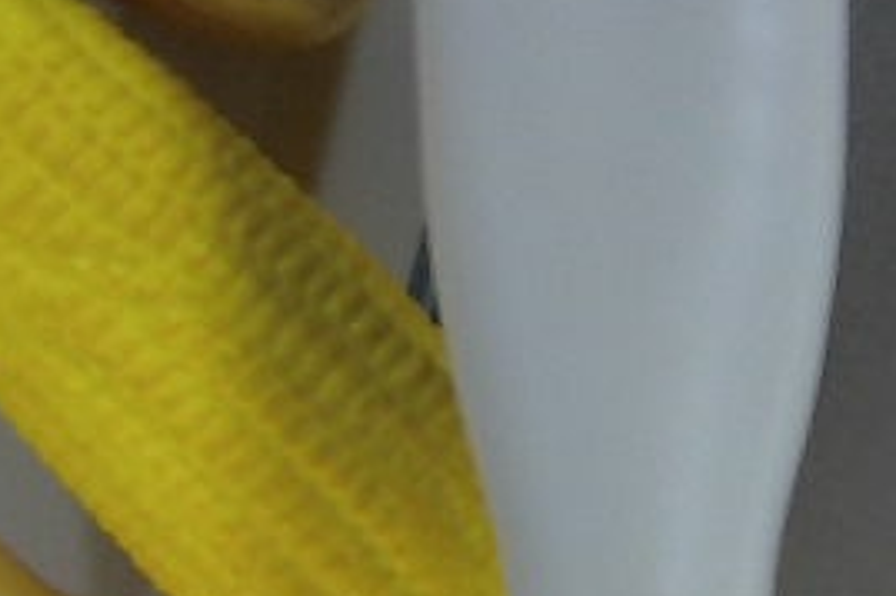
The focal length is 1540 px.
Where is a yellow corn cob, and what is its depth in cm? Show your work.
Location: (218, 371)
Opposite edges: (21, 428), (287, 181)
Apparent size = sqrt((287 - 21)**2 + (428 - 181)**2) = 363 px
Actual size ~ 4.6 cm
Distance = focal length * actual size / apparent size = 1540 * 4.6 / 363 = 19.5 cm
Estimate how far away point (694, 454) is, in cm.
12.7
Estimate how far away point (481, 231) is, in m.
0.130
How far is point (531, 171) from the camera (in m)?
0.127
